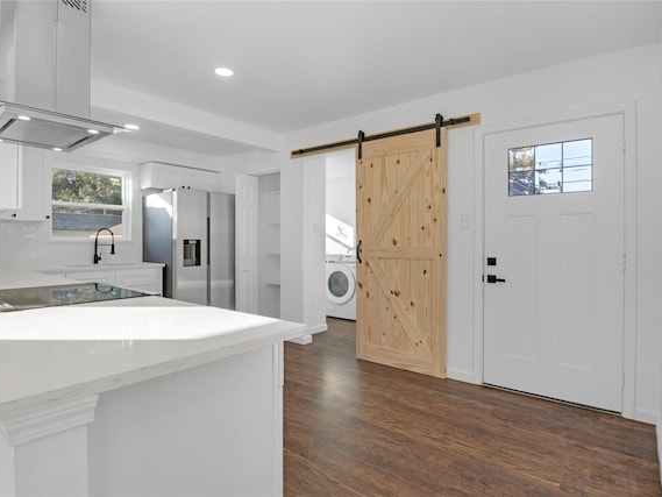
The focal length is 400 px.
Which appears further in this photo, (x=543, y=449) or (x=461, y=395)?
(x=461, y=395)

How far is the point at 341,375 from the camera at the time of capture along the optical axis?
3405 millimetres

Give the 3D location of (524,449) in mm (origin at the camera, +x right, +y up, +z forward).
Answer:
(1050, -1098, 2202)

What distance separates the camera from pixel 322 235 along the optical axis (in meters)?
4.80

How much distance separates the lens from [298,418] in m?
2.56

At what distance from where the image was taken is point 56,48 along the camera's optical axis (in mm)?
1898

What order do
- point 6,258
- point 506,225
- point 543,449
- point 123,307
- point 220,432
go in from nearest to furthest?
1. point 220,432
2. point 123,307
3. point 543,449
4. point 506,225
5. point 6,258

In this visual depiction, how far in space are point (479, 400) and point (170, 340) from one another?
2467 mm

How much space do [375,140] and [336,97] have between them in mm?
573

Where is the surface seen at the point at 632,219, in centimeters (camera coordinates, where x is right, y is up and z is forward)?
(194, 19, 263)

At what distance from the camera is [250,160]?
206 inches

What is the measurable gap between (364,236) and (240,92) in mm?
1721

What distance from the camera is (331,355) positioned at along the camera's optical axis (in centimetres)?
401

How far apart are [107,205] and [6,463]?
452cm

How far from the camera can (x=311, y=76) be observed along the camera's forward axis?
3.04m

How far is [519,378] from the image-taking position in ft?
10.1

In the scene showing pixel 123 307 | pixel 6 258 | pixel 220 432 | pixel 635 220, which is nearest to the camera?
pixel 220 432

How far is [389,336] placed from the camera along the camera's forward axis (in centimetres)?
371

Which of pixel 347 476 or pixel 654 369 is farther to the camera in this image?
pixel 654 369

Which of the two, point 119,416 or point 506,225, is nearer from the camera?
point 119,416

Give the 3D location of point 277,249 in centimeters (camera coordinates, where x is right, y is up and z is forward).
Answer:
(-74, -2, 539)

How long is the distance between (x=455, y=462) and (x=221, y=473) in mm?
1327

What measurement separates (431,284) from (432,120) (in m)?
1.42
